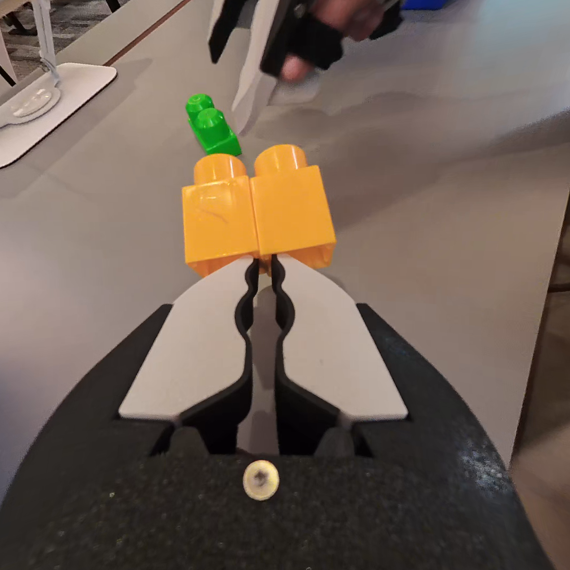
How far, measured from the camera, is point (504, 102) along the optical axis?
25.3 cm

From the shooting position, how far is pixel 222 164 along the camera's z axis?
5.36 inches

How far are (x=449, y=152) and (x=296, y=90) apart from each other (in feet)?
0.425

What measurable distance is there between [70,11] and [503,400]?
489.5 cm

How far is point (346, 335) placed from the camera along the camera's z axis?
85 millimetres

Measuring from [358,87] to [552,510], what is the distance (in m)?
0.362

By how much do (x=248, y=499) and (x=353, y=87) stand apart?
1.160 ft

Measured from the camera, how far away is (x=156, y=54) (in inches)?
16.49

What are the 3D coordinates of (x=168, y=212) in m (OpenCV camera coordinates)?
(-0.107, -0.066, 0.256)

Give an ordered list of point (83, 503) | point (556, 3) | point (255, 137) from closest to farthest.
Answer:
point (83, 503) → point (255, 137) → point (556, 3)

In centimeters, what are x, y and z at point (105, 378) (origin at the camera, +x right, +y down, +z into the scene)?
(-4.4, 2.3, 6.8)

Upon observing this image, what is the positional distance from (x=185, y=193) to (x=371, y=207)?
0.146 m

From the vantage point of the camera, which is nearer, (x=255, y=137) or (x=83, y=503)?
(x=83, y=503)

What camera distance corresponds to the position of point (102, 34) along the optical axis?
0.503m

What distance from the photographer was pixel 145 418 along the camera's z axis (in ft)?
0.201

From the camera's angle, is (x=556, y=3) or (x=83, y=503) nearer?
(x=83, y=503)

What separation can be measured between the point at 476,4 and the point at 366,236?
340mm

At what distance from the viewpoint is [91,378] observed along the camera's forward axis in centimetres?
6.8

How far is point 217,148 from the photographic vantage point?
26.1 cm

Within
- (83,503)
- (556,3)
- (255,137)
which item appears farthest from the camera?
(556,3)

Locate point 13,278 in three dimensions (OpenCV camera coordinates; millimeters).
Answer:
(-246, -6, 247)

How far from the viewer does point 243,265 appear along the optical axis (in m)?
0.114
